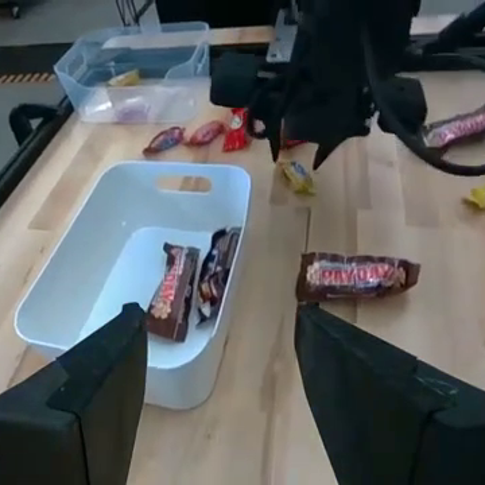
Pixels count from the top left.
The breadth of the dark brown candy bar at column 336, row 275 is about 3 centimetres.
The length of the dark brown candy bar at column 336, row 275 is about 9 centimetres.
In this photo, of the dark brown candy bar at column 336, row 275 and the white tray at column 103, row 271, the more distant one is the white tray.
